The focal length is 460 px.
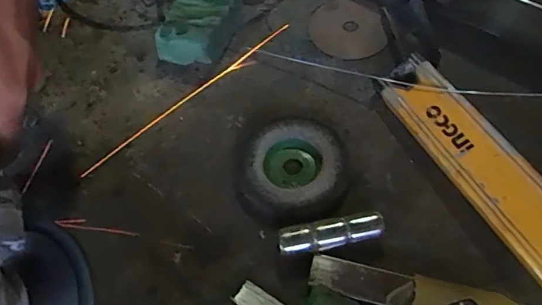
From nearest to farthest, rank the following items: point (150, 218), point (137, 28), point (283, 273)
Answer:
1. point (283, 273)
2. point (150, 218)
3. point (137, 28)

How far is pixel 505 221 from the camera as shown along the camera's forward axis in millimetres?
322

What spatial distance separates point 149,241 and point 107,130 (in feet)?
0.395

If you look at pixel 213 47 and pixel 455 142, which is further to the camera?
pixel 213 47

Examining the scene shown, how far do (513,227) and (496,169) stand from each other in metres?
0.045

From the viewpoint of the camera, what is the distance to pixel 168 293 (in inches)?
13.74

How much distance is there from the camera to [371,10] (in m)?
0.469

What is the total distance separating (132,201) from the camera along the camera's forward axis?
393 mm

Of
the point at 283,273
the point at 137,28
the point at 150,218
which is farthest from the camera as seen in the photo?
the point at 137,28

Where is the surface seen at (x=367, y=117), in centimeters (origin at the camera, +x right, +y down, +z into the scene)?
(8.6, -3.1, 40.9)

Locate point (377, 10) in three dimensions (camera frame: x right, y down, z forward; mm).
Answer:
(110, -146, 469)

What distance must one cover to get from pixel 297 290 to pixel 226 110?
0.177 metres

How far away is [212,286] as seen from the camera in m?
0.352

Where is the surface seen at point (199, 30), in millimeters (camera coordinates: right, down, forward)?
(-68, -116, 443)

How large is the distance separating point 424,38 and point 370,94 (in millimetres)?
85

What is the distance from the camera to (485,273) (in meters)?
0.335

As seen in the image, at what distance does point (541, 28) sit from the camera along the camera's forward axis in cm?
39.1

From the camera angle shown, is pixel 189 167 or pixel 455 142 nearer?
pixel 455 142

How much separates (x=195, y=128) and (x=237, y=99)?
1.88 inches

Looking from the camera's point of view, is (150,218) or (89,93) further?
(89,93)

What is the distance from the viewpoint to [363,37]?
1.500 ft

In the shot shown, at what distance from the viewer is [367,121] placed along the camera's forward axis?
15.98 inches

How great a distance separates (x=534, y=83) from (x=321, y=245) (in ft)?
0.787
